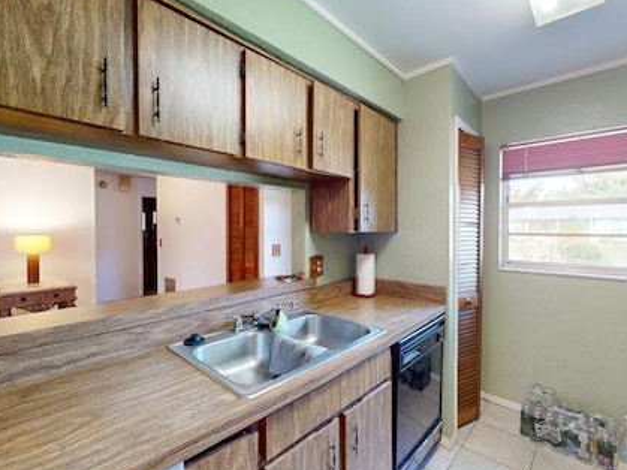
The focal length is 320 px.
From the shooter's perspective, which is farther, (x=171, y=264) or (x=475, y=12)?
(x=171, y=264)

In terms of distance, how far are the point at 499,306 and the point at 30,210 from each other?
4.49 m

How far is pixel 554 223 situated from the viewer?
231cm

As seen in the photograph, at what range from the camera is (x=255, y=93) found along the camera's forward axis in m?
1.36

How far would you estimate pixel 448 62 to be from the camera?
79.6 inches

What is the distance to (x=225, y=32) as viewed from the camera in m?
1.25

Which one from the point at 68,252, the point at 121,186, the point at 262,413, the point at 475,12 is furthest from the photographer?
the point at 121,186

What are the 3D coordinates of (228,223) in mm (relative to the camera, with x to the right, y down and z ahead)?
(-864, -117, 3188)

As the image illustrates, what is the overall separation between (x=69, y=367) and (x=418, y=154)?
7.01 feet

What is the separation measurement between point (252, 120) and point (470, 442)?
236 cm

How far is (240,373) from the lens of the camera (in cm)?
144

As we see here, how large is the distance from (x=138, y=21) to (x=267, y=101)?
55cm

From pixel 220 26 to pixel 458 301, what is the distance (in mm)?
2054

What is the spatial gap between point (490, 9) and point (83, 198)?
4.09 m

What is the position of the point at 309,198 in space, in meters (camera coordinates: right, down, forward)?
(-0.04, -0.24, 2.09)

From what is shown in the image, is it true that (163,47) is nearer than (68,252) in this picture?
Yes

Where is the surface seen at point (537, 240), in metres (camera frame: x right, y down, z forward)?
(1.62, 0.03, 2.38)

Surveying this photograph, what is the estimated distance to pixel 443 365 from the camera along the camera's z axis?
212 centimetres

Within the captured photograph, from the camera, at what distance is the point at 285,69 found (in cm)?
149

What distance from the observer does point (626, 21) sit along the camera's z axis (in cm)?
167

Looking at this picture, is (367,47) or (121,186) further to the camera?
(121,186)

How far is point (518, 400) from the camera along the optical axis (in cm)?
243

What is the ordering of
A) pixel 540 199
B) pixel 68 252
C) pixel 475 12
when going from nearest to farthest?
pixel 475 12 < pixel 540 199 < pixel 68 252
